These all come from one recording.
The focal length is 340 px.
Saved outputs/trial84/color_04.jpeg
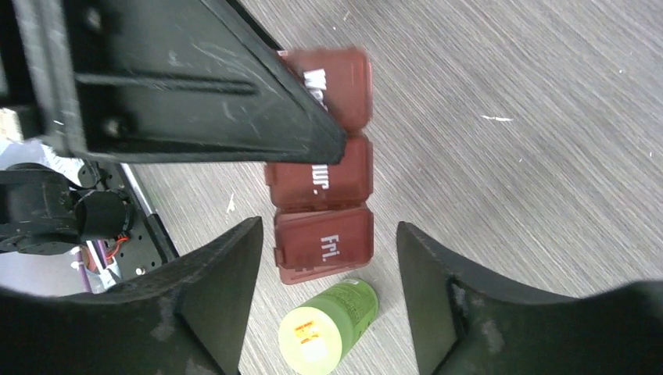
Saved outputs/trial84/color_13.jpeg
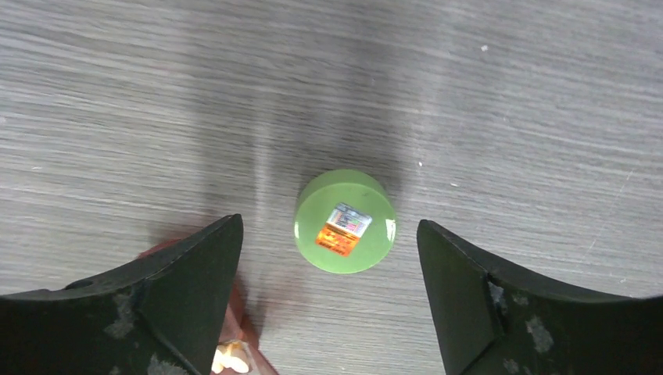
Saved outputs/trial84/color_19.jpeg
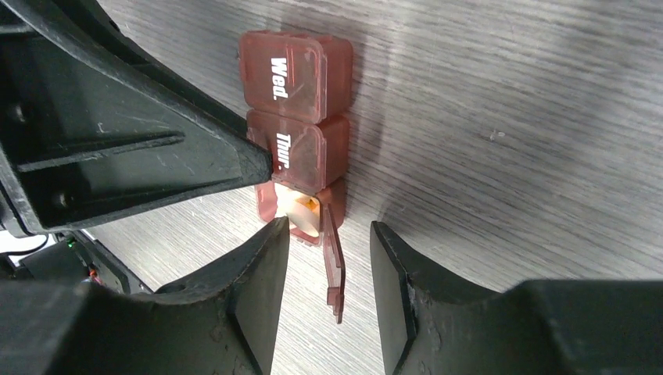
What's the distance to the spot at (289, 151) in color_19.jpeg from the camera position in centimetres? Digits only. 13.2
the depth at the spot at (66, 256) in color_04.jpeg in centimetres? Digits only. 49.3
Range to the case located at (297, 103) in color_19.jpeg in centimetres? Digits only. 12.0
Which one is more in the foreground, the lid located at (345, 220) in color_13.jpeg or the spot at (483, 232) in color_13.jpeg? lid located at (345, 220) in color_13.jpeg
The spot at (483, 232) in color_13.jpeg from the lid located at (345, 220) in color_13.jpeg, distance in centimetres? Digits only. 8.0
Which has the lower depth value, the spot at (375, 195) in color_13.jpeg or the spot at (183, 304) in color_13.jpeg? spot at (183, 304) in color_13.jpeg
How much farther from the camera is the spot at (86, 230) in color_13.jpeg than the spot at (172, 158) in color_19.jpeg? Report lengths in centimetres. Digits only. 5.2
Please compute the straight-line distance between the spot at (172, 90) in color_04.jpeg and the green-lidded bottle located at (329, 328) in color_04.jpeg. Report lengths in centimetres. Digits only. 18.6
